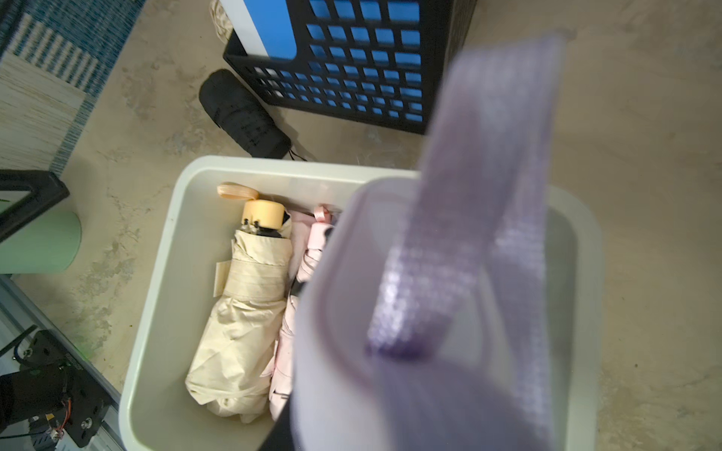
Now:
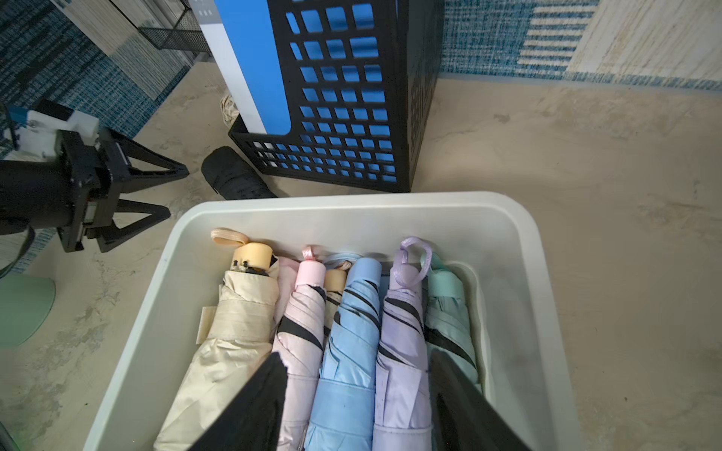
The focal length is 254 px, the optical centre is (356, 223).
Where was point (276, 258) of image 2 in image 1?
[289, 215]
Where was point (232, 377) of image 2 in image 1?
[248, 336]
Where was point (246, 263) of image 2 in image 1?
[257, 223]
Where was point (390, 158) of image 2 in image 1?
[418, 94]
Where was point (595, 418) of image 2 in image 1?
[599, 380]
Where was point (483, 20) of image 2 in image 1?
out of view
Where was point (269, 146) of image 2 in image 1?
[272, 72]
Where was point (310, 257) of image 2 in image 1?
[323, 219]
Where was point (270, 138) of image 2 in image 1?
[273, 64]
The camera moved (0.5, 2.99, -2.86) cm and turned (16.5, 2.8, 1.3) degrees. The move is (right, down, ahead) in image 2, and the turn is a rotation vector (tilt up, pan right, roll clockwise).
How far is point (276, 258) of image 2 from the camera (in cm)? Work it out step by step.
Same point in image 1: (289, 215)
Lens distortion: small
With the camera's turn undone = (289, 215) rotated by (-16.5, -2.8, -1.3) degrees = (274, 292)
Disparity in y = 292 - 258 = 34 px
Pixels from centre = 292 - 223 = 69 px
Depth = (focal length * move down - pixels from centre * move ahead) / disparity = (254 * 2.99 - 69 * (-2.86)) / 34 = (759.46 - (-197.34)) / 34 = 956.8 / 34 = 28.1 cm
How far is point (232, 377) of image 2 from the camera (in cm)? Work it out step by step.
Same point in image 1: (248, 336)
Lens distortion: small, but non-square pixels can throw off triangulation
Estimated depth ~ 20.2 cm
